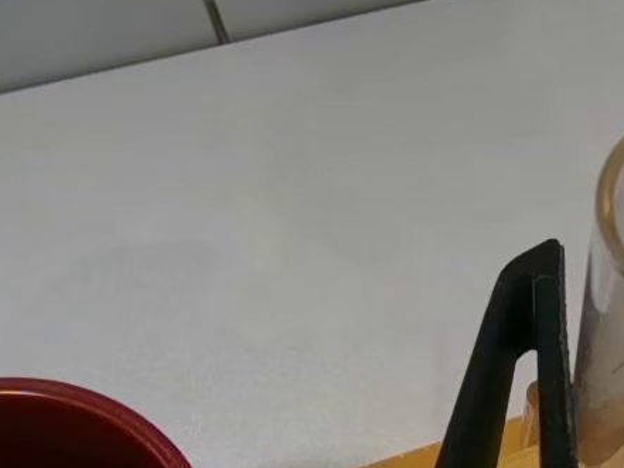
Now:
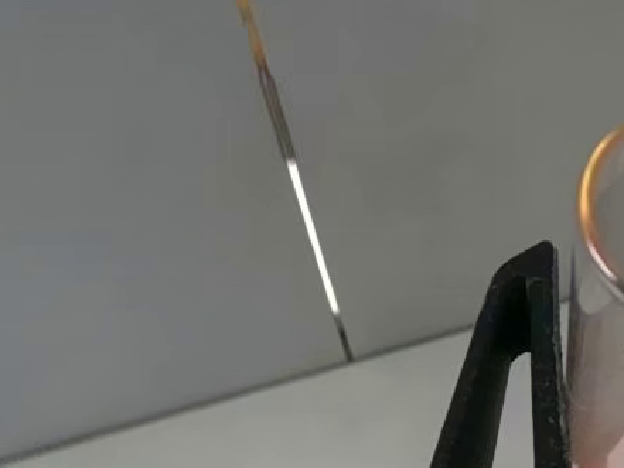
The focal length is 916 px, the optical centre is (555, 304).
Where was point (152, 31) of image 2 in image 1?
out of view
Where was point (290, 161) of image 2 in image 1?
out of view
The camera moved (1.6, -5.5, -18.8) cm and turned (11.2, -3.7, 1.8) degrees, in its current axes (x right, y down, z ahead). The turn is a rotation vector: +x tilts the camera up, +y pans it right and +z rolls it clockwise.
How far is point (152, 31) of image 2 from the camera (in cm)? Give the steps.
Same point in image 1: out of view, so can't triangulate
Depth ≈ 31.2 cm
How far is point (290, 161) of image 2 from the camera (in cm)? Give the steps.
Same point in image 1: out of view, so can't triangulate
Depth ≈ 37.9 cm
